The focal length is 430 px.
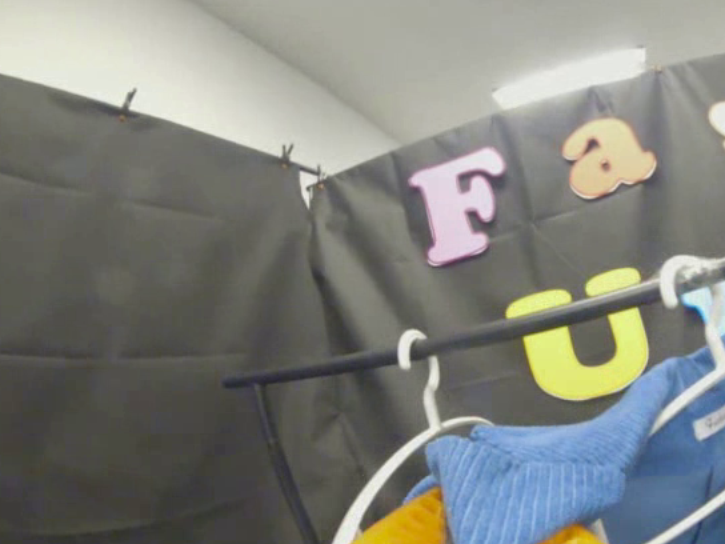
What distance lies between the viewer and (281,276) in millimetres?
1213

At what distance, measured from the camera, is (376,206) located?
1.294 meters

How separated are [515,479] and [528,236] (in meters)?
0.984

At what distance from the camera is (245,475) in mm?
858

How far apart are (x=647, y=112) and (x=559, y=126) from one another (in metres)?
0.264

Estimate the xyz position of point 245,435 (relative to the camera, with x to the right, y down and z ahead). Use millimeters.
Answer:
(-292, 425, 910)

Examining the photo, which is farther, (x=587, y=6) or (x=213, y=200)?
(x=587, y=6)

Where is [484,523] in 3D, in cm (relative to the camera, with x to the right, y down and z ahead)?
(2.6, 7.3, 8.7)

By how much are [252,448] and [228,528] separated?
236 millimetres

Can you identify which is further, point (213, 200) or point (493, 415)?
point (213, 200)

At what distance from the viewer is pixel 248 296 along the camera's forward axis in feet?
3.603

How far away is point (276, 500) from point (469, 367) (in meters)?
0.605

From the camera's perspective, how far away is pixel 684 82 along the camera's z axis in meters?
0.852

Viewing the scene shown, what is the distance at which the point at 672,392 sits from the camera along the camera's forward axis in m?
0.208

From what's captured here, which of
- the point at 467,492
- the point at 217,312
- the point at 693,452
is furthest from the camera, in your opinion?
the point at 217,312

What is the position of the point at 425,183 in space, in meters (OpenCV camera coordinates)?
(0.180, -0.296, 1.217)

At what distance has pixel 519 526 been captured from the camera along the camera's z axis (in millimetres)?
83

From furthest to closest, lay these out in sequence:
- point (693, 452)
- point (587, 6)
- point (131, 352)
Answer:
point (587, 6) → point (131, 352) → point (693, 452)

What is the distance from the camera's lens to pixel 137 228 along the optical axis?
3.022ft

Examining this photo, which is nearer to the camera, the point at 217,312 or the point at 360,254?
the point at 217,312

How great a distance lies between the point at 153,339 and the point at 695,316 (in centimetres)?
116.0

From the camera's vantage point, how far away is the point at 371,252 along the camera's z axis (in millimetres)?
1249

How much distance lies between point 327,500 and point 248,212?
0.922 metres
